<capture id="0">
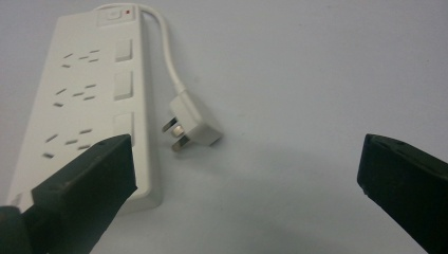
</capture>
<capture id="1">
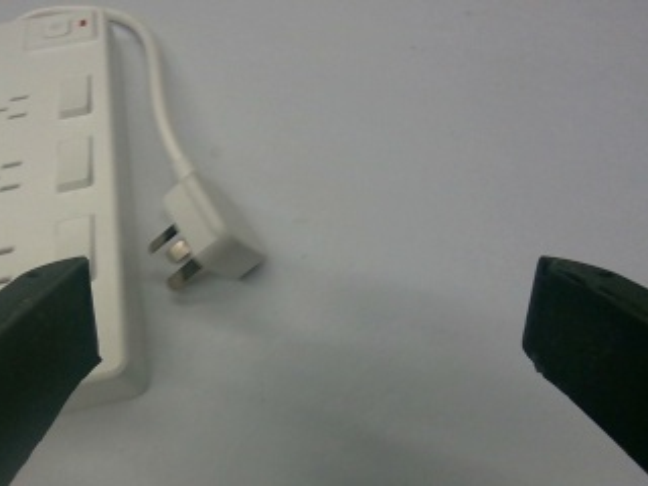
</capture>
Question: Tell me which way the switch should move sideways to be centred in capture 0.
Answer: right

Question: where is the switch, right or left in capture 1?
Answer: left

